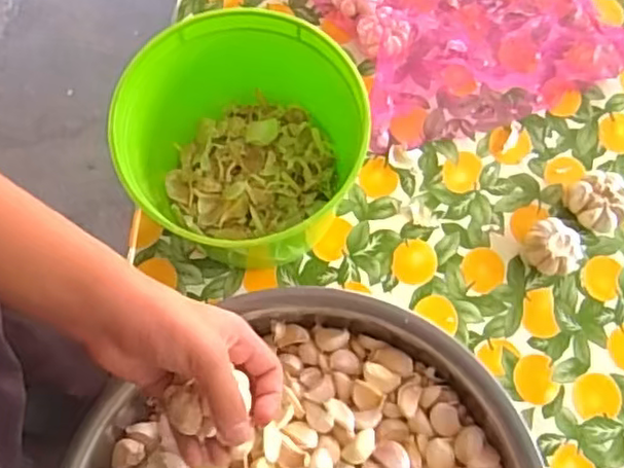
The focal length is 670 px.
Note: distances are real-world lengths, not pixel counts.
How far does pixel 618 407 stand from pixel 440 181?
0.935 feet

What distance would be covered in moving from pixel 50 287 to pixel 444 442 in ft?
1.063

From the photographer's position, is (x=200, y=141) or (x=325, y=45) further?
(x=200, y=141)

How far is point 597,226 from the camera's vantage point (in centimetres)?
67.4

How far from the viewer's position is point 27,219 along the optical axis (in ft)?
1.364

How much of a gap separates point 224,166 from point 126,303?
28.1cm

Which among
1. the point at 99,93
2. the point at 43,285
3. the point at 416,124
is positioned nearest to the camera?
the point at 43,285

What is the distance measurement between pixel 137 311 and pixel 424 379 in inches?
10.10

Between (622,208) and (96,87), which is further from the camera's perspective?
(96,87)

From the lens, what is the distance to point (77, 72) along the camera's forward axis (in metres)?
1.501

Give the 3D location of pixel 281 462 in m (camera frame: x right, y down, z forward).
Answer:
(-0.023, 0.177, 0.526)

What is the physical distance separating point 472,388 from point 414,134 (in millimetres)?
296

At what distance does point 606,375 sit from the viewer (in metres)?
0.653

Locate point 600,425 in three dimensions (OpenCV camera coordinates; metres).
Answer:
(0.279, 0.185, 0.639)

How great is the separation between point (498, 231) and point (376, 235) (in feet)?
0.420

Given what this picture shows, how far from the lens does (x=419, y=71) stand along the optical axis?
74.3 centimetres

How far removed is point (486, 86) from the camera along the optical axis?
73.9 cm

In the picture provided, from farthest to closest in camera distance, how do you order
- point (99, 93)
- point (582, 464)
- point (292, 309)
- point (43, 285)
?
point (99, 93) → point (582, 464) → point (292, 309) → point (43, 285)

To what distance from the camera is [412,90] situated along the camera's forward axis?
74.0 cm

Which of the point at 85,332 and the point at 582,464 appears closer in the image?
the point at 85,332

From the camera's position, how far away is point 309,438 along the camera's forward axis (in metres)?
0.552

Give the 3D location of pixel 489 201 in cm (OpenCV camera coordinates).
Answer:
(18.9, -3.5, 70.5)

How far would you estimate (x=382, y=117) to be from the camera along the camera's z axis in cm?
70.7
